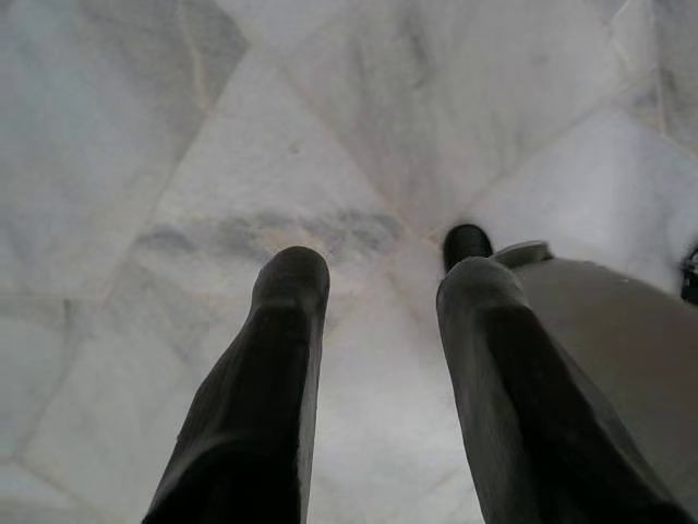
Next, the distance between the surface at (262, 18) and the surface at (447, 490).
~728 millimetres

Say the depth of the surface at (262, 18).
Roughly 601 millimetres from the viewpoint.

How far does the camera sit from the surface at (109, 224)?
It's roughly 656 millimetres from the lens.

